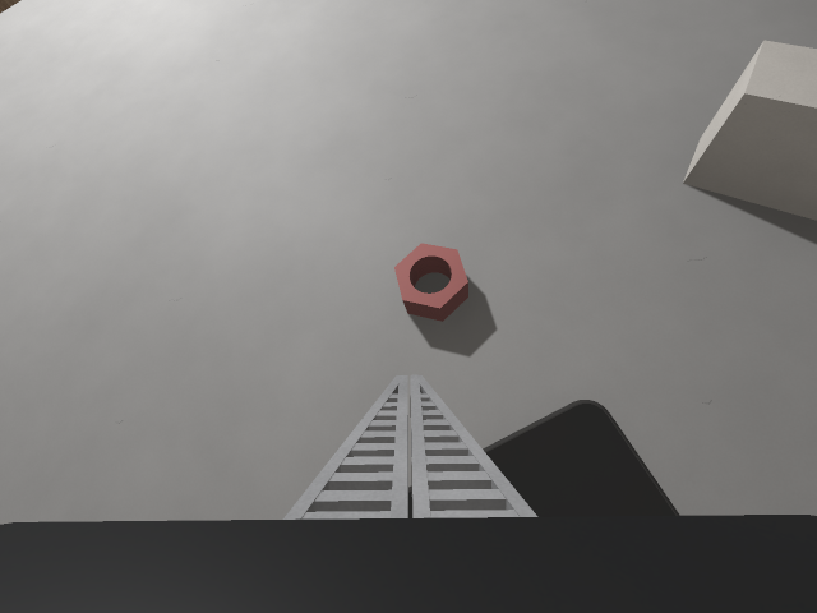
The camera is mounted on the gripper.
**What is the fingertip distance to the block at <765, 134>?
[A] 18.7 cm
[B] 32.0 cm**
[A]

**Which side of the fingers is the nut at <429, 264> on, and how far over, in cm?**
1.1 cm right

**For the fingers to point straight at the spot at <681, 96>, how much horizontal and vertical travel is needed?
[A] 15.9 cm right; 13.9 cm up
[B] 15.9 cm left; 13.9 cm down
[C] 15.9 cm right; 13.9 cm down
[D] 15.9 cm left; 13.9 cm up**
[A]

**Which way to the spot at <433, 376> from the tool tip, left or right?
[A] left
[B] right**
[B]

